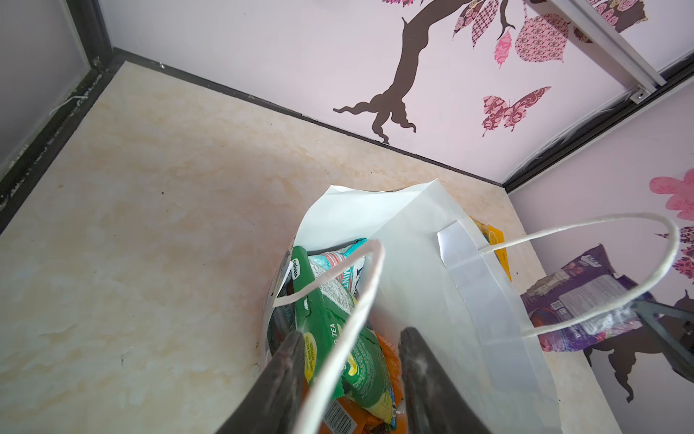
The along-axis distance from the fingertips to the green packet seen at x=327, y=338 works out to 6.9cm.
With the gripper as reference, the green packet seen at x=327, y=338 sits to the left.
